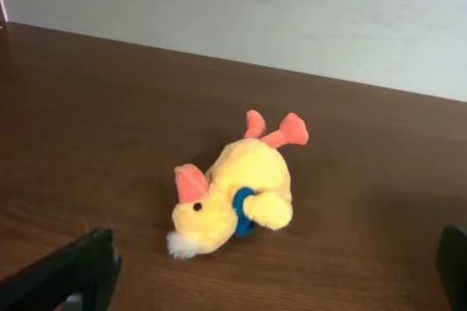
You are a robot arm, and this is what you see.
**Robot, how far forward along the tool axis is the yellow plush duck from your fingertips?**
Roughly 0.145 metres.

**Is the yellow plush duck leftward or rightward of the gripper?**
The answer is left.

